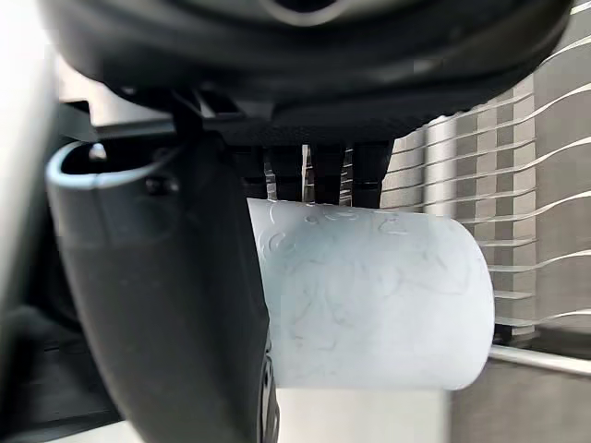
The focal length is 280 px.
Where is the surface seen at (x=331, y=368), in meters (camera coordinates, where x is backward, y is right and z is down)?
(-0.092, 0.010, 0.048)

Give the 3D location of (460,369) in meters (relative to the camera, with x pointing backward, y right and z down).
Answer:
(-0.095, 0.054, 0.050)

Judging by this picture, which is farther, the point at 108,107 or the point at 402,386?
the point at 402,386

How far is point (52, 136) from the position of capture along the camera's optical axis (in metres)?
0.14

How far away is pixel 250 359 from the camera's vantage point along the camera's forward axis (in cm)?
7.0

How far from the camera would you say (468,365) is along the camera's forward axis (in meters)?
0.10

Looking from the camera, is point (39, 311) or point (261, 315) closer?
point (261, 315)

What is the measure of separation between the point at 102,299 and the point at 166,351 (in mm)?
15

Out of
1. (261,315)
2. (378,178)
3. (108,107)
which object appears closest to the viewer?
(108,107)

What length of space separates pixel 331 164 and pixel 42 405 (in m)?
0.21

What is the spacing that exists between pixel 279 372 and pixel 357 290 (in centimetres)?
3.7

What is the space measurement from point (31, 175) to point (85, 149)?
0.13 meters

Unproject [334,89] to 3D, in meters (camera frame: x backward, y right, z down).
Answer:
(-0.050, 0.006, -0.024)

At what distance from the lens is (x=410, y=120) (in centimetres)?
6.6

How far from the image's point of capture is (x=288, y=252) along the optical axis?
95 millimetres

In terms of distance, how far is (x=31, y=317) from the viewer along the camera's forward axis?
0.15 meters

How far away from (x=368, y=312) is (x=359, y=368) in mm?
19

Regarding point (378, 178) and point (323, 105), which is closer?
point (323, 105)

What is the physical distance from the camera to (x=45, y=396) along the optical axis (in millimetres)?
158

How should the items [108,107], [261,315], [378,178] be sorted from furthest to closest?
[378,178]
[261,315]
[108,107]

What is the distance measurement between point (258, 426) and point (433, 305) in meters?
0.07

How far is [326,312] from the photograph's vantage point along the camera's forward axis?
0.299ft

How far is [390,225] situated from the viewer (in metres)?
0.10
